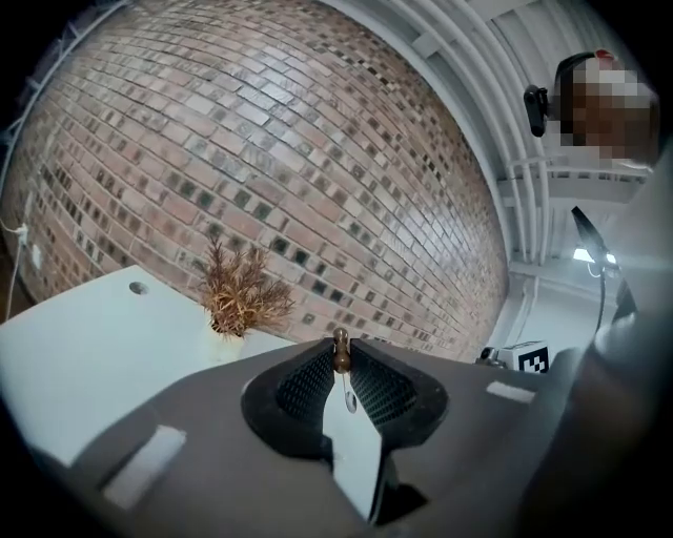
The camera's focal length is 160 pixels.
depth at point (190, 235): 14.0 inches.
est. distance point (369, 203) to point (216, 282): 21.0 inches.
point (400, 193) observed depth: 24.1 inches.
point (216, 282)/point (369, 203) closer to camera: Point (216, 282).
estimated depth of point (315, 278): 21.1 inches.
